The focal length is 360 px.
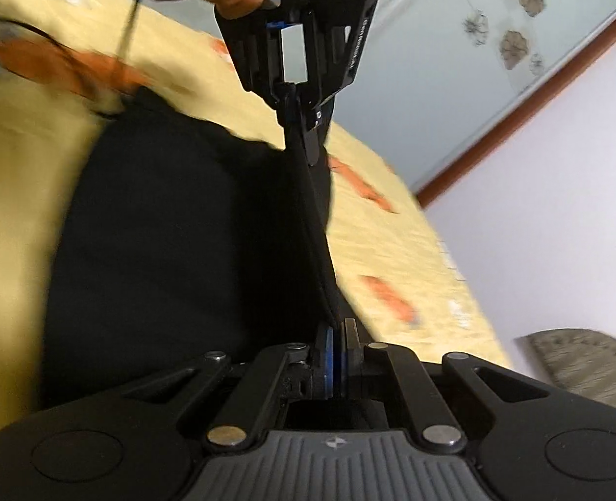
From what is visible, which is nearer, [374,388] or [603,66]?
[374,388]

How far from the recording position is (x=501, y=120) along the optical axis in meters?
1.29

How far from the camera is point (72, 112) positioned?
21.1cm

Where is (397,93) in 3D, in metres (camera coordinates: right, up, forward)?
(0.271, 0.484, 1.034)

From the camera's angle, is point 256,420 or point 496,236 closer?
point 256,420

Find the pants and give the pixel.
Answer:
(168, 232)

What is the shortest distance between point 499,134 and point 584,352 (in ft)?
3.02

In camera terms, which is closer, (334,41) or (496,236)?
(334,41)

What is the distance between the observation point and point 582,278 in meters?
1.04

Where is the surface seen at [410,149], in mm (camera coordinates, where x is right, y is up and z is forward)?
(372, 370, 1271)

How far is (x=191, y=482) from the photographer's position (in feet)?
0.15

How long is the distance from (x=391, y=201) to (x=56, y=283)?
605mm

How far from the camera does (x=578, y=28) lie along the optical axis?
0.94 m

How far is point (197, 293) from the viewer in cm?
20.4

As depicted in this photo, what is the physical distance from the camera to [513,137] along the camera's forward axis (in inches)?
51.95

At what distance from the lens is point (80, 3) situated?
29.6 cm

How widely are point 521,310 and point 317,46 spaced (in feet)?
4.27

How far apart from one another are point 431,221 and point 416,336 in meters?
1.21
